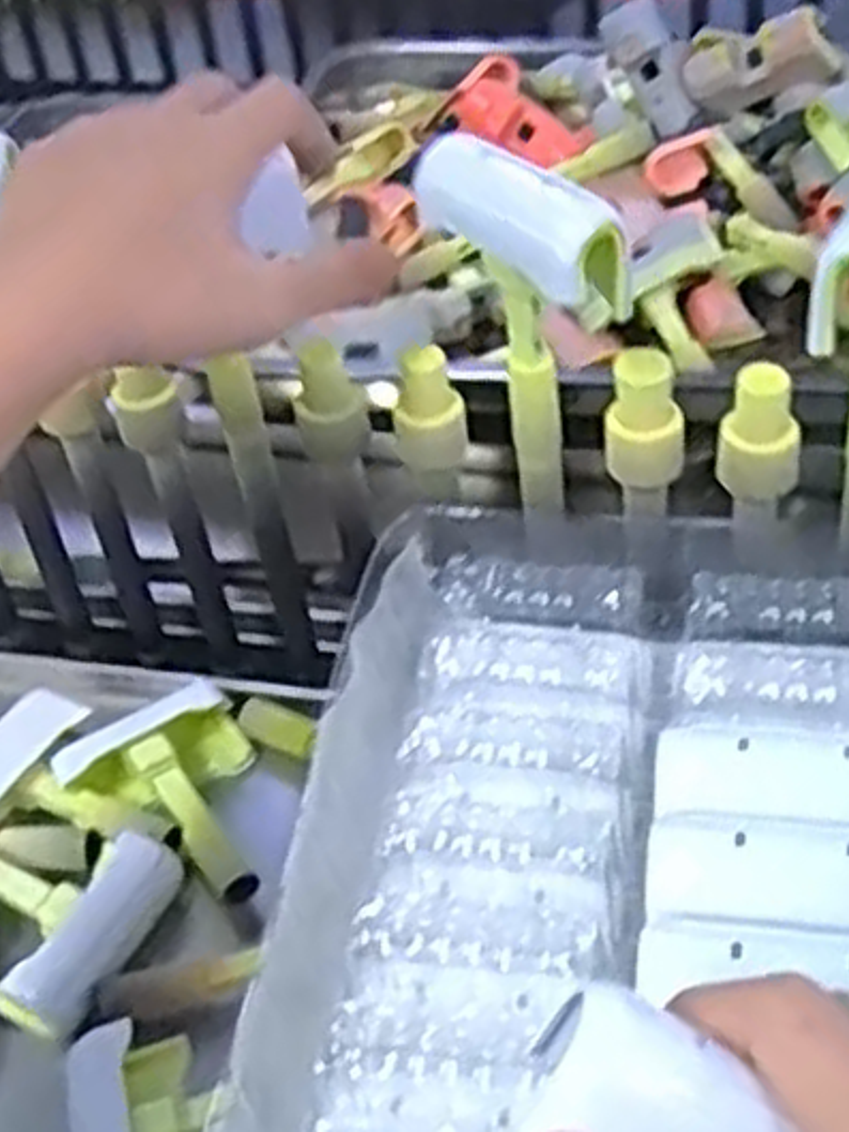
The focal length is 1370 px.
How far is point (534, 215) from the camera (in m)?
0.40
